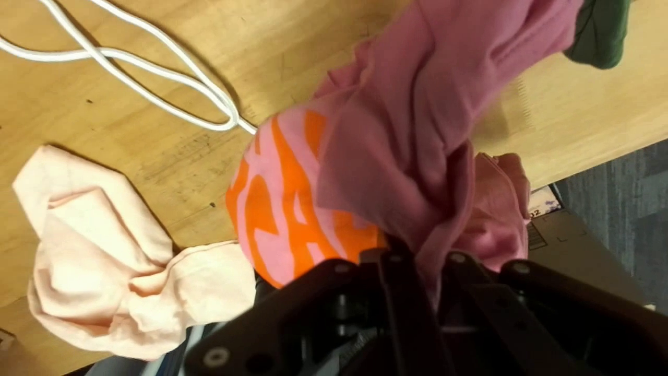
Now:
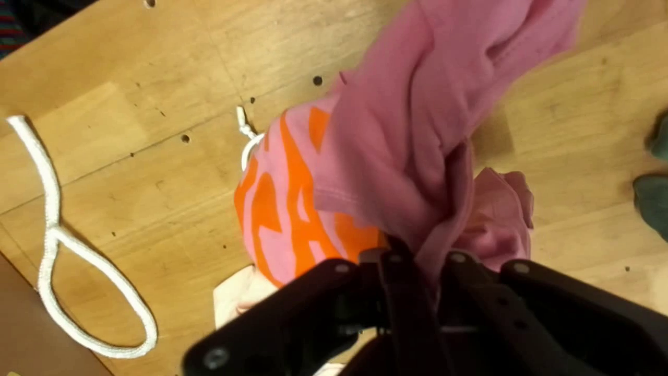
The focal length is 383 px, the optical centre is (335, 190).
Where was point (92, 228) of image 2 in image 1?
out of view
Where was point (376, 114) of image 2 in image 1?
moved
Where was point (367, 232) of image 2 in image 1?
moved
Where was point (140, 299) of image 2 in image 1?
out of view
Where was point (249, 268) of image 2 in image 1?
[42, 151]
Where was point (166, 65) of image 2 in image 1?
out of view
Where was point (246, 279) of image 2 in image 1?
[44, 166]
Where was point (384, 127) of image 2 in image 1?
moved
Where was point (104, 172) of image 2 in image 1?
out of view
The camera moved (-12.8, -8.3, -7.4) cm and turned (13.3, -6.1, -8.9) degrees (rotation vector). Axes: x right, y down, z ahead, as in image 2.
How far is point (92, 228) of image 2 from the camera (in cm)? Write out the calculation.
Same point in image 1: out of view, so can't triangulate
Depth ~ 48.1 cm
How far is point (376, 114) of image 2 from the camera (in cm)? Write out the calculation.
Same point in image 1: it moved, so can't triangulate
Depth ~ 13.4 cm
